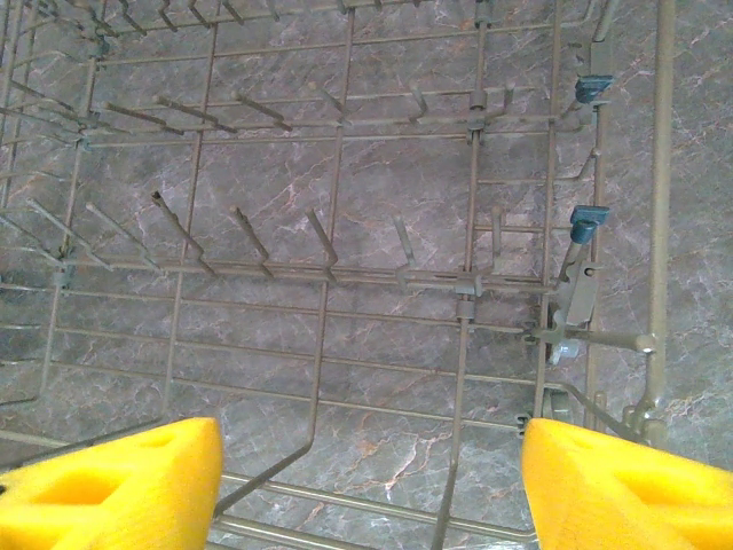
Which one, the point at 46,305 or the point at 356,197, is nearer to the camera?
the point at 356,197

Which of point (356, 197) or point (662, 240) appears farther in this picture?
point (356, 197)

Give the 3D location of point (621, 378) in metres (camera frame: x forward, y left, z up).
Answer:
(0.268, -0.151, -0.065)

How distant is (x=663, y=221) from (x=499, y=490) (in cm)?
21.0

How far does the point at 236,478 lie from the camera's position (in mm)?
315

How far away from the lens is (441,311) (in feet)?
0.981

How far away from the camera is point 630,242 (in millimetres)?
276

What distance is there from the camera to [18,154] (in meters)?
0.416

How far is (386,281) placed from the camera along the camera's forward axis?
30.9 centimetres

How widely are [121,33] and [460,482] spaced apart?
0.466 meters

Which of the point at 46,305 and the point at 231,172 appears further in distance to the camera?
the point at 46,305

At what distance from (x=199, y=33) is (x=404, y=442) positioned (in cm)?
36.9

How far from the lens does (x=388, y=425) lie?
0.298 meters

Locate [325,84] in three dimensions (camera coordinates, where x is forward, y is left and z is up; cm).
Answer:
(34.4, 3.5, 14.4)

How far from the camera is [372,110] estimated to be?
0.331 m

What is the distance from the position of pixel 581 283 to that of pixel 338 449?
19.4 centimetres

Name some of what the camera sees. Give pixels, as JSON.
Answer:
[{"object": "dish rack", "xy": [464, 288]}]

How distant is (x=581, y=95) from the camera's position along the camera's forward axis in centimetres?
19.1
